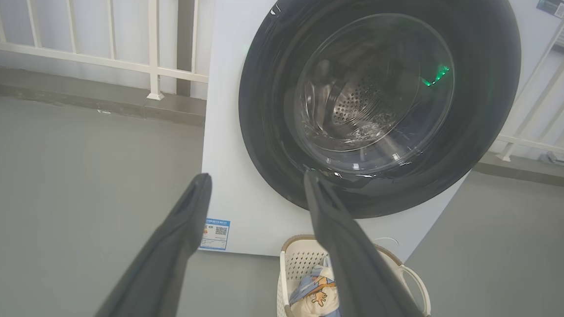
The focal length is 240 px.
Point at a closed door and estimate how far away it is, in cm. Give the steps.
Location: (269, 86)
Endpoints: (239, 91), (515, 91)
Size in pixels = 515 - 239 = 276 px
Actual size ≈ 47.3 cm
Distance from the camera = focal length · actual size / size in pixels = 240 · 47.3 / 276 = 41.1 cm
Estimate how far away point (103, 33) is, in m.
1.151
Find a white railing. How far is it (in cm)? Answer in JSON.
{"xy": [152, 28], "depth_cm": 111.6}
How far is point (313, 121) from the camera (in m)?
0.495
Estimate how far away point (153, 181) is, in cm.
84.2
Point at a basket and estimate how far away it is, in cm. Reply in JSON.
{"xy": [294, 258], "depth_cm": 57.7}
